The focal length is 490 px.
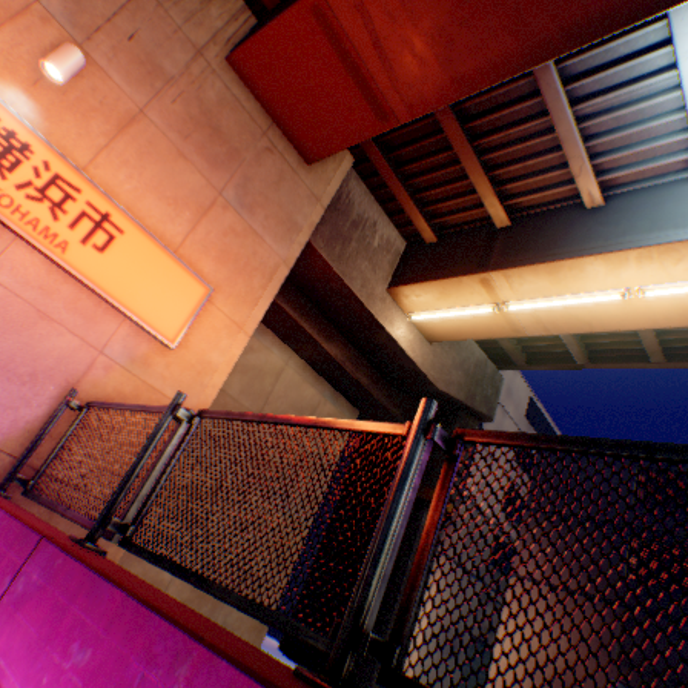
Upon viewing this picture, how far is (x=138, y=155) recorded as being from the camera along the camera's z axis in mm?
6777

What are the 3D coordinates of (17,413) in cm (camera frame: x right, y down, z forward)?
(-365, 78, 565)

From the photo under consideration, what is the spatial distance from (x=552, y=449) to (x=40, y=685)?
8.35 feet

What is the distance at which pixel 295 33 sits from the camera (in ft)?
23.0

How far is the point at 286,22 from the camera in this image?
6921 millimetres

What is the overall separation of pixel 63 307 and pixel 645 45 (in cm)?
854

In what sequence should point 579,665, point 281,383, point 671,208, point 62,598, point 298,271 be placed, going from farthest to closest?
point 579,665 → point 281,383 → point 298,271 → point 671,208 → point 62,598

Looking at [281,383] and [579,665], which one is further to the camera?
[579,665]

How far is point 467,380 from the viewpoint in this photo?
13.5 metres

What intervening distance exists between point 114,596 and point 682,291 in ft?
28.9

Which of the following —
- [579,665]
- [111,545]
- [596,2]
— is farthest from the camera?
[579,665]

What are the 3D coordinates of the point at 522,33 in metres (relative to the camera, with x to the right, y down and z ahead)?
(2.16, -3.75, 5.82)

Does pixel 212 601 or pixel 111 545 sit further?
pixel 212 601

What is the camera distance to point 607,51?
23.0 ft

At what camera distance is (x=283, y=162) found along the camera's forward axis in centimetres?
862

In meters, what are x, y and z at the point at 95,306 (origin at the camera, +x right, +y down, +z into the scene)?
(-3.11, -0.48, 6.29)

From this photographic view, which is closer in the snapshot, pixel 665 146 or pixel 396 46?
pixel 396 46

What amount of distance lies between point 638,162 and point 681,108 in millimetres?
1042

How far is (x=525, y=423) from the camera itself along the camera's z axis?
30396mm

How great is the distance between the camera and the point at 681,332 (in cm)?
1116

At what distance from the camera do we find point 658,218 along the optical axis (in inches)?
304

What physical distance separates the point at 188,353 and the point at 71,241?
2.06 m

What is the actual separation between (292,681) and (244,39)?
889 cm
